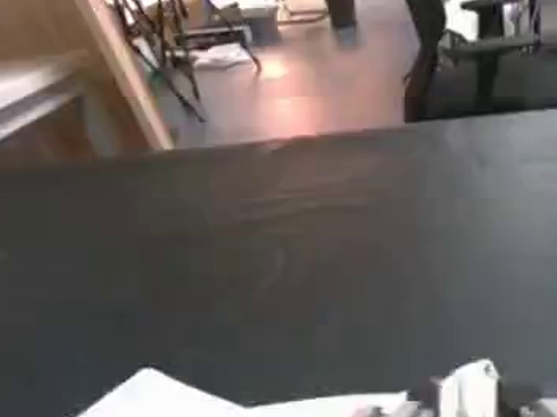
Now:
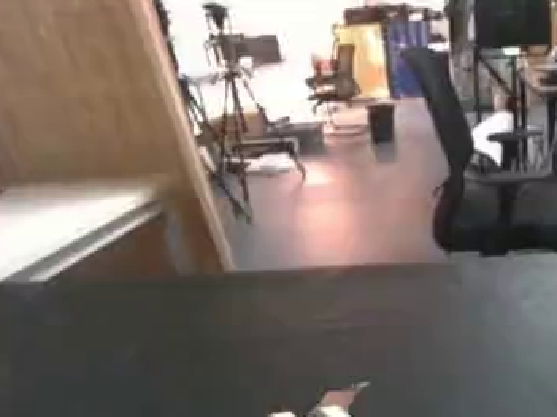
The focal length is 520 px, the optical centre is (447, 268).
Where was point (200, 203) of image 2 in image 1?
[117, 81]
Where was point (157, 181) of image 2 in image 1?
[62, 59]
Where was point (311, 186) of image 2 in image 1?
[268, 79]
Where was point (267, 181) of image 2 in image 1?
[218, 75]
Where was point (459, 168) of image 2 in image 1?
[431, 39]
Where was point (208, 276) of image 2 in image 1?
[114, 160]
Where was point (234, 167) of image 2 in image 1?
[179, 61]
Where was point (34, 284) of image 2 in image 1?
out of view
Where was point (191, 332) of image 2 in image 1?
[82, 228]
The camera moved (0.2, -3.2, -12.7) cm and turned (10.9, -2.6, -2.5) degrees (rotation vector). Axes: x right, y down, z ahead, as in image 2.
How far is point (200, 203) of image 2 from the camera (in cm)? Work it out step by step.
In image 1: (117, 81)
Lens distortion: small
Corrected for the turn = (117, 81) rotated by (-10.9, 2.6, 2.5) degrees = (170, 178)
Parallax in x = 170 - 200 = -30 px
Pixels from centre = 170 - 447 = -277 px
Depth = (focal length × move right - pixels from centre × move ahead) / parallax = (520 × 0.2 - (-277) × (-12.7)) / (-30) = (104 - 3517.9) / (-30) = -3413.9 / (-30) = 113.8 cm
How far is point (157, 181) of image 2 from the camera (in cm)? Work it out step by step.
In image 1: (62, 59)
Lens distortion: too large to triangulate
Depth by eye ≈ 121.7 cm
